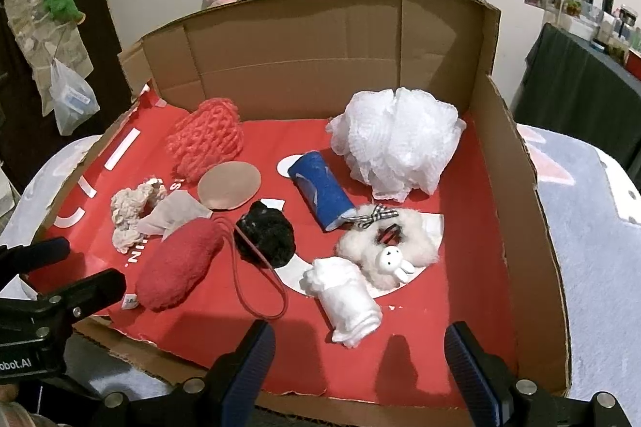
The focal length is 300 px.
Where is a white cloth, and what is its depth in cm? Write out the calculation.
Location: (334, 279)
Endpoints: (320, 259), (363, 337)
Apparent size = √((363 - 320)² + (337 - 259)²) = 89 px
Real size ≈ 4.9 cm
Distance from the camera = focal length · real size / apparent size = 300 · 4.9 / 89 = 16.5 cm
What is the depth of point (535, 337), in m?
0.106
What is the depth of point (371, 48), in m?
0.218
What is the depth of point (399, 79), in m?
0.240
